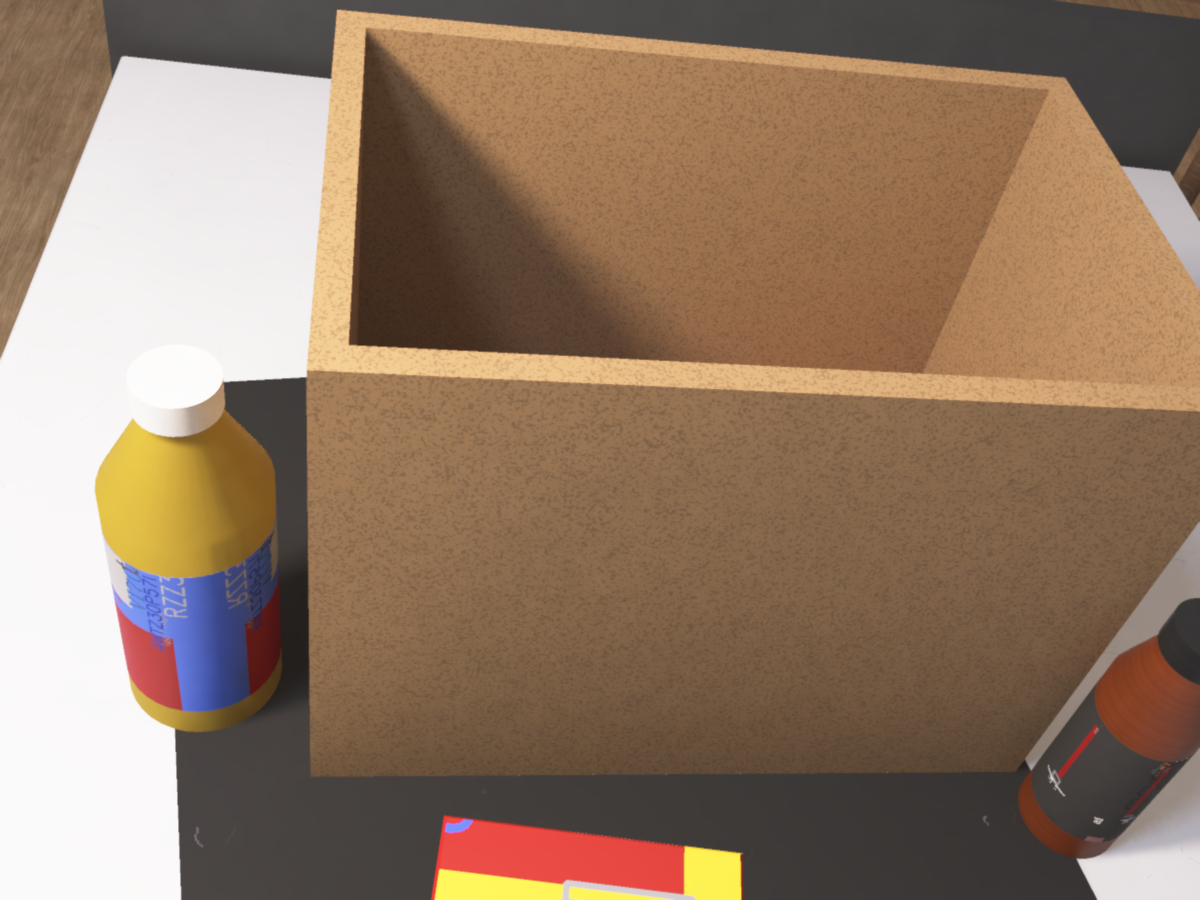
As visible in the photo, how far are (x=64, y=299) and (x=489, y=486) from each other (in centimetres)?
38.4

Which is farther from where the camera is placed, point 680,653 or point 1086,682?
point 1086,682

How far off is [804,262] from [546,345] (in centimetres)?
12.5

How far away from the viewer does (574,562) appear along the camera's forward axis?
1.427 ft

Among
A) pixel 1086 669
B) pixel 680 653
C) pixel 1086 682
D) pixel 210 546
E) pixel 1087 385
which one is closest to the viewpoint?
pixel 1087 385

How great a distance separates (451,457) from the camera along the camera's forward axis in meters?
0.393

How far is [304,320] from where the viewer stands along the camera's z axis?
702 millimetres

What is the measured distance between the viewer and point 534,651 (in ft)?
1.542

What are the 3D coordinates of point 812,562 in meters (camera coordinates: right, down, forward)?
(0.072, 0.038, 0.447)

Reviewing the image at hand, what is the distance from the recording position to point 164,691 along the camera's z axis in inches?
19.88

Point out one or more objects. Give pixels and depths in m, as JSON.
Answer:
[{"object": "bottle", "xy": [191, 547], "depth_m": 0.443}]

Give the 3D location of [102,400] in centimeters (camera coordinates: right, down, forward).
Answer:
(-24.3, -2.4, 64.0)

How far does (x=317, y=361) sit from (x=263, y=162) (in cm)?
47.1

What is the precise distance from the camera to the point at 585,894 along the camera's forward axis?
0.308 meters

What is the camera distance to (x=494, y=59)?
0.507 metres

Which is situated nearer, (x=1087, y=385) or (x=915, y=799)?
(x=1087, y=385)

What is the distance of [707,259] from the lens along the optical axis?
58.9 cm

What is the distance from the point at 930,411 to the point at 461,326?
26.8 centimetres
